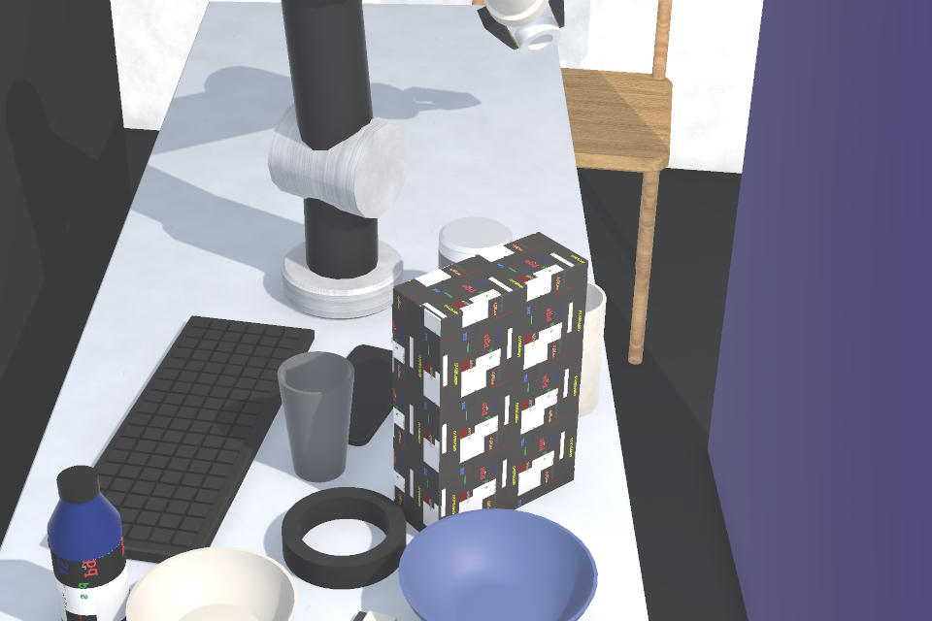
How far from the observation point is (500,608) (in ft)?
3.99

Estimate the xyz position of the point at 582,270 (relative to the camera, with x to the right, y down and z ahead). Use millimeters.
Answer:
(95, -33, 1248)

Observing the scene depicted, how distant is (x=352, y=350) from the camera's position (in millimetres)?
1525

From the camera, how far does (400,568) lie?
119.3cm

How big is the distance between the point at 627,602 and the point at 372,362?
39.9cm

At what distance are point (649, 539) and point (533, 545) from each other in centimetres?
141.9

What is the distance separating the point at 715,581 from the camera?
2542 mm

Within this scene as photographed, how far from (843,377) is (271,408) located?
80.4cm

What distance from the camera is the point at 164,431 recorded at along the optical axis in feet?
4.57

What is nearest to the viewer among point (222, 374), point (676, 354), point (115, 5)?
point (222, 374)

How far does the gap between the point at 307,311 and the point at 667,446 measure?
4.599ft

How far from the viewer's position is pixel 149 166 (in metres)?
1.89

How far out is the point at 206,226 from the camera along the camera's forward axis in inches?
69.15

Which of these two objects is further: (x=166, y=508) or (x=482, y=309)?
(x=166, y=508)

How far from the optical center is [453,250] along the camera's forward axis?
1.50 meters

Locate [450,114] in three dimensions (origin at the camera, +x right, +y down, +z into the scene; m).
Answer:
(-0.020, -0.259, 2.032)

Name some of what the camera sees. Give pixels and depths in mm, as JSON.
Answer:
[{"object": "box", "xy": [487, 379], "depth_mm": 1231}, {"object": "bottle", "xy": [87, 550], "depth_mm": 1131}]

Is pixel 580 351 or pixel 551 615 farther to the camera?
pixel 580 351
